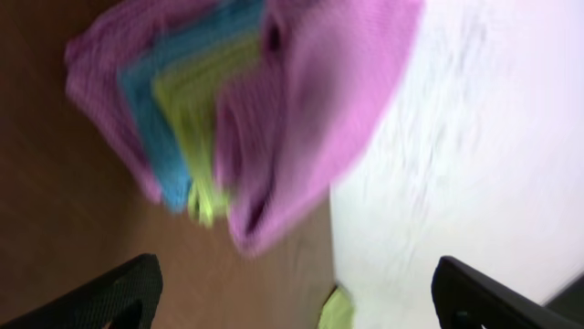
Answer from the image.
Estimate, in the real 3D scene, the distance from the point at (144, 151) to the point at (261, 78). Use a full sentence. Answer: A straight line from the point at (144, 151) to the point at (261, 78) would be 3.0 inches long.
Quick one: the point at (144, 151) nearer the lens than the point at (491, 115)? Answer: yes
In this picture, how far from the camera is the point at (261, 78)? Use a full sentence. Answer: From where the picture was taken, the point at (261, 78) is about 5.4 inches away.
